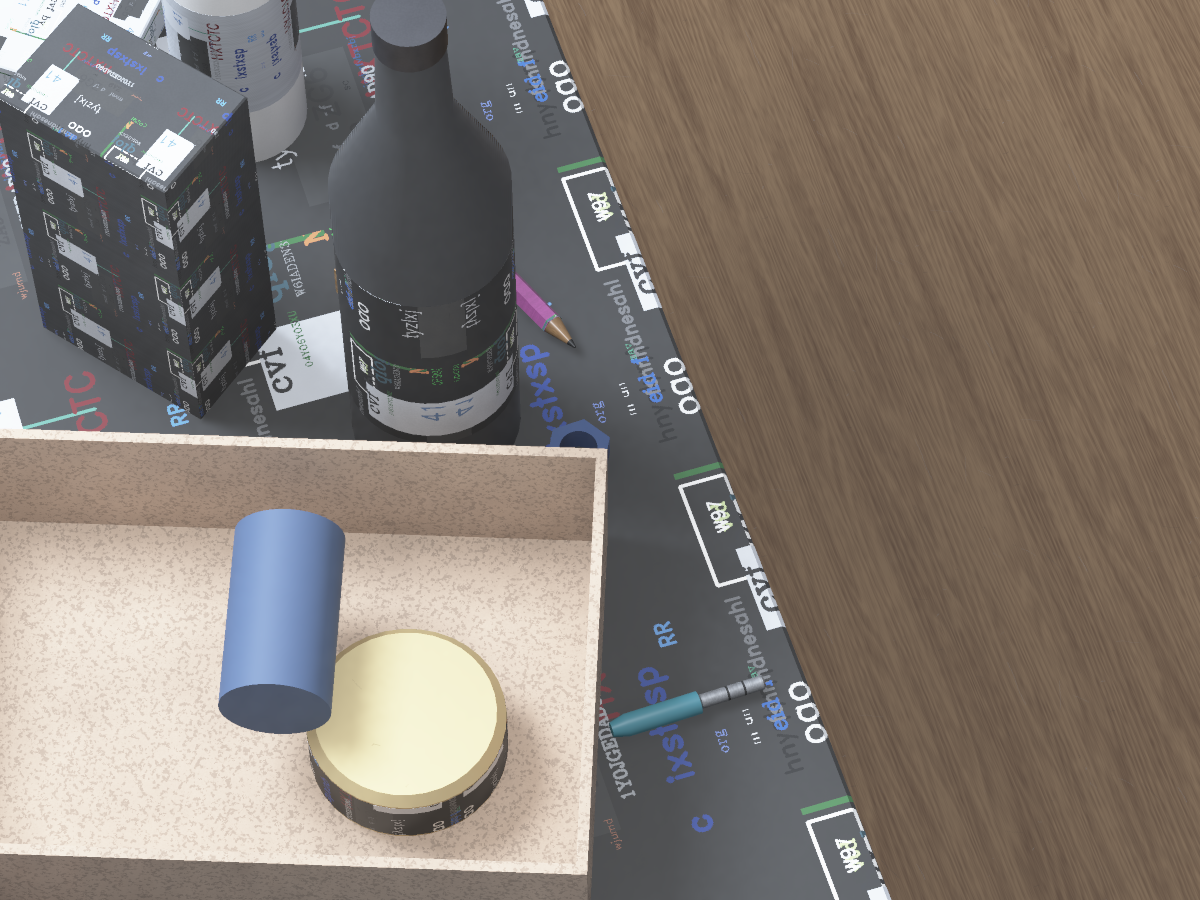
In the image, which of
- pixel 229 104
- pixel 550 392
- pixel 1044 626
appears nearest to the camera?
pixel 229 104

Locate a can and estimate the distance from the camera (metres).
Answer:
(410,733), 1.829 metres

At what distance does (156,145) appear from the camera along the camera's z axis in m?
1.808

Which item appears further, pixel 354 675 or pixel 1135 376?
pixel 1135 376

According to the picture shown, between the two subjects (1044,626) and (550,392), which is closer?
(550,392)

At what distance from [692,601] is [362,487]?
15.3cm

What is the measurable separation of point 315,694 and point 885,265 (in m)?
1.364

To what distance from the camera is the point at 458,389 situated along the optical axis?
6.121 ft

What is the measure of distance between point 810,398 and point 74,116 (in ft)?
4.238

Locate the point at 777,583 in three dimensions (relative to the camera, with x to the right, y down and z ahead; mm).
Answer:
(121, 91, 2974)

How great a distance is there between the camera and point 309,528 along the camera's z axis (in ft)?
6.014

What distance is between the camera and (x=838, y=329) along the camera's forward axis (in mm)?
3079

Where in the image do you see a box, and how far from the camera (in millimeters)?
(139, 209), 1823 millimeters

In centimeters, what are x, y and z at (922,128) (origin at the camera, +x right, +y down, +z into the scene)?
(23.5, -23.4, 316.7)

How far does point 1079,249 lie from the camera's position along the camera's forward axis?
10.213ft

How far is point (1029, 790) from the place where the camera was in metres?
2.893

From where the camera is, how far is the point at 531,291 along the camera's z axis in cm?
197.5

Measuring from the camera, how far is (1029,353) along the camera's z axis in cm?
306.8

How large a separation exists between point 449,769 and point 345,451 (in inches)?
5.74
